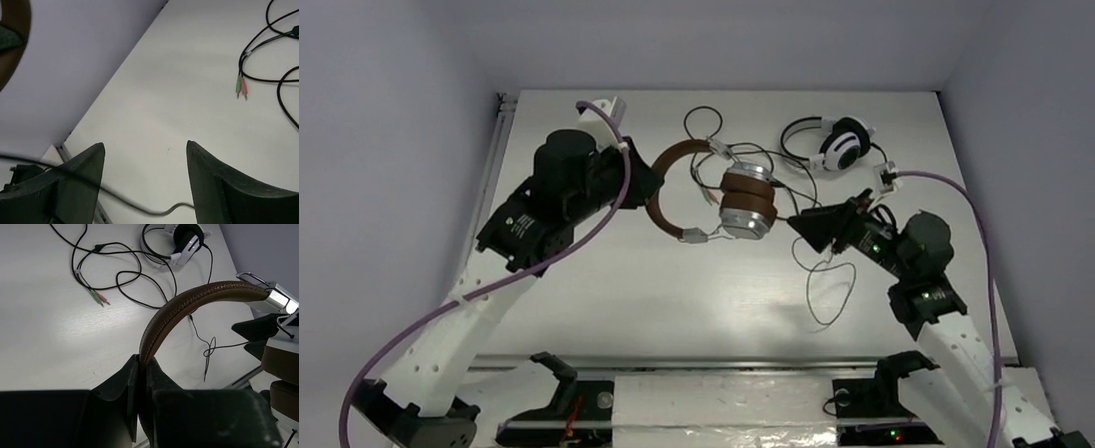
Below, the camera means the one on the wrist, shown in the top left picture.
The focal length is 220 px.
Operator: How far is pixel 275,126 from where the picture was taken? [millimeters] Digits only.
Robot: 339
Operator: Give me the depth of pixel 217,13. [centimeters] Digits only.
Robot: 59
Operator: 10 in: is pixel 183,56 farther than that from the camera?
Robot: yes
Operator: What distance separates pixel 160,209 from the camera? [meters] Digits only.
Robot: 0.39
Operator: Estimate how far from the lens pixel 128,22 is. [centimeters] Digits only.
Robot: 85
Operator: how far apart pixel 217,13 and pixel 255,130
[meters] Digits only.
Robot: 0.38
